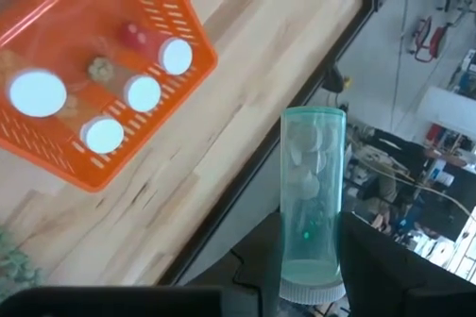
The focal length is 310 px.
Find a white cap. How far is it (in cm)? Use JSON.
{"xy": [37, 93], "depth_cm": 16.9}
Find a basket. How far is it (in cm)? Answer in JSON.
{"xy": [66, 37], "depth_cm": 22.1}
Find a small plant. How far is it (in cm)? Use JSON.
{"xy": [11, 275], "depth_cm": 25.5}
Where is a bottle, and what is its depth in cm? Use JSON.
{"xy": [164, 48], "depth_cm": 22.0}
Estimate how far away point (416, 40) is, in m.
3.78
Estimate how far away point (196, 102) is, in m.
0.35
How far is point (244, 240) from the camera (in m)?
0.08
